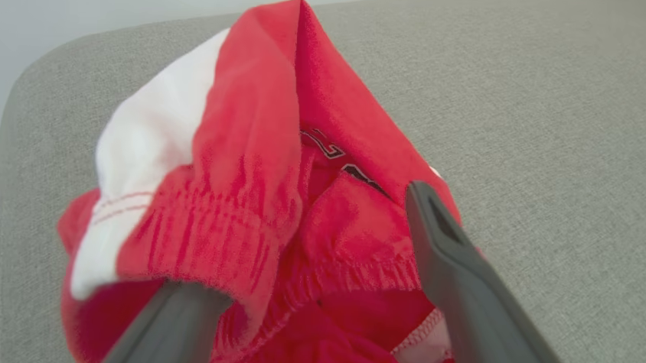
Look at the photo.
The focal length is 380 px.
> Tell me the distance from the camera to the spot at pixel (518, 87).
12.9 inches
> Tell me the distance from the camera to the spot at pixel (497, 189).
9.9 inches
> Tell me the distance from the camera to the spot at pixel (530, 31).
15.3 inches
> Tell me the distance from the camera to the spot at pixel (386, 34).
13.8 inches
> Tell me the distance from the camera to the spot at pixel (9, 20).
16.1 inches
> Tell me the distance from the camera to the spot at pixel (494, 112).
11.9 inches
